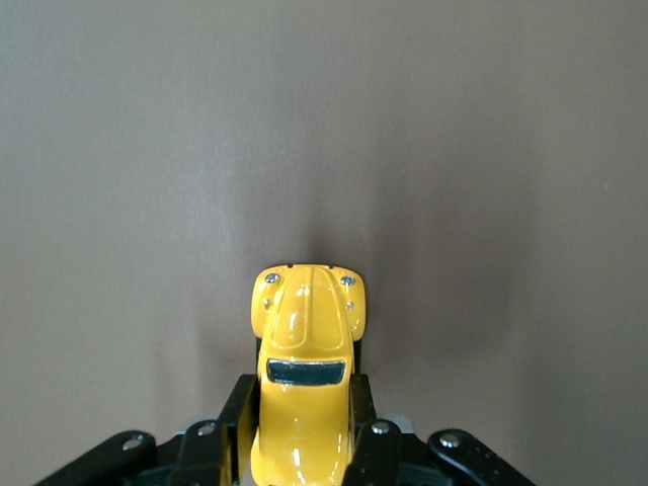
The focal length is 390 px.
camera-to-spot at pixel column 367, row 136 distance:
6.5 in
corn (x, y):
no corn visible
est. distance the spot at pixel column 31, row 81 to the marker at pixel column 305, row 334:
can't see any marker
est. distance the spot at pixel column 383, row 258 to the spot at pixel column 440, row 74:
3.2 in
